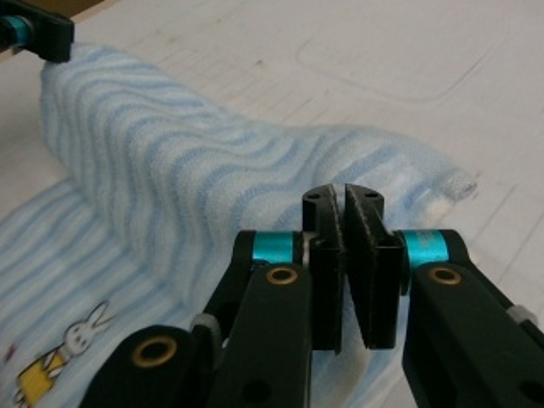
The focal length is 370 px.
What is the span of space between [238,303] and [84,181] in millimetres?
221

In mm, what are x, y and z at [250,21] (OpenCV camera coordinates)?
(-22, -194, 393)

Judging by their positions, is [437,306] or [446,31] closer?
[437,306]

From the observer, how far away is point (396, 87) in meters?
0.268

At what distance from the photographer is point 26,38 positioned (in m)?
0.222

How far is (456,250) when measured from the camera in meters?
0.079

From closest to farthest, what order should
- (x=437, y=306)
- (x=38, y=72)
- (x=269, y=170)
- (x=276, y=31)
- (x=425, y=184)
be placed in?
(x=437, y=306) < (x=425, y=184) < (x=269, y=170) < (x=276, y=31) < (x=38, y=72)

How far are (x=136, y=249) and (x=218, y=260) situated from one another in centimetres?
6.3

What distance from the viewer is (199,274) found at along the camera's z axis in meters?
0.192

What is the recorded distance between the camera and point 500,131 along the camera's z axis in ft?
0.721

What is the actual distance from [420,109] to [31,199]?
286 millimetres

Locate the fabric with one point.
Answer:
(196, 196)

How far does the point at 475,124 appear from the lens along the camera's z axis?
22.8 cm

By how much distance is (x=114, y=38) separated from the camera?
44.2 centimetres

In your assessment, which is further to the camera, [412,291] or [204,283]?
[204,283]

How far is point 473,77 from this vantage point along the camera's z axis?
0.256 m

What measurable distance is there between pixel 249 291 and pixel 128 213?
0.593ft

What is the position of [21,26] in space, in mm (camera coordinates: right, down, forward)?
(-141, -100, 218)
